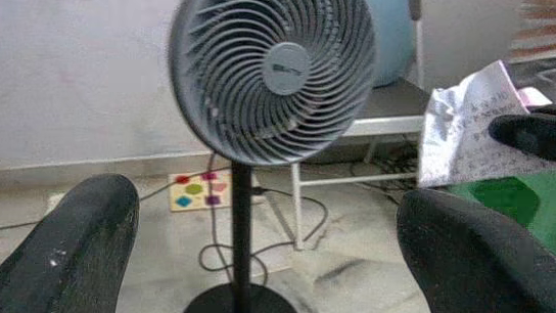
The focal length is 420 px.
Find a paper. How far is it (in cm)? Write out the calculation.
Location: (460, 152)
Edge pixels: (477, 72), (491, 178)
Apparent span = √((491 − 477)² + (178 − 72)²) = 107 px
Real span ≈ 7.8 cm
Depth = focal length × real span / apparent span = 420 × 7.8 / 107 = 30.6 cm
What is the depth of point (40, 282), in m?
0.06
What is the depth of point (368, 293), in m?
1.06
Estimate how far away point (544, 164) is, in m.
0.27
